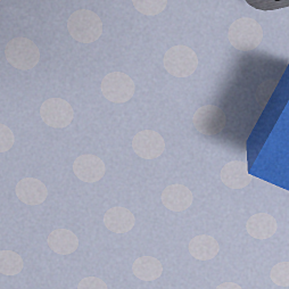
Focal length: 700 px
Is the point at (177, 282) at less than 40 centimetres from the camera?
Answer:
yes
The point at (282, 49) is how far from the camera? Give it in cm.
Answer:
22.4 centimetres
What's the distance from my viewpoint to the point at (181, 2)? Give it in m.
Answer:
0.221 metres
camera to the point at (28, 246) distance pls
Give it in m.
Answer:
0.268 metres
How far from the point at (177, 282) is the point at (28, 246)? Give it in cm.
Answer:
5.7 centimetres
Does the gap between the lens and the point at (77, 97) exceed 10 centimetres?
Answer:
yes
